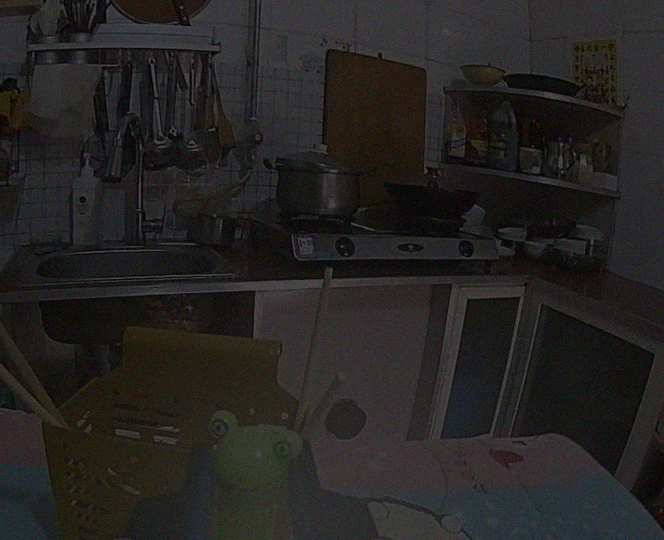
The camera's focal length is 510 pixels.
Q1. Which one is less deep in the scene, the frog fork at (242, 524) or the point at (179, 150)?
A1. the frog fork at (242, 524)

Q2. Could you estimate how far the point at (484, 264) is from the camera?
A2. 159 centimetres

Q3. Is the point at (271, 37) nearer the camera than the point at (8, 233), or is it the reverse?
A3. the point at (8, 233)

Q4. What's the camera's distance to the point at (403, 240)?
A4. 141 centimetres

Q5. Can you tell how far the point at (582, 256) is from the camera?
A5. 173 centimetres

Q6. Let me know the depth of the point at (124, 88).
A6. 138 centimetres

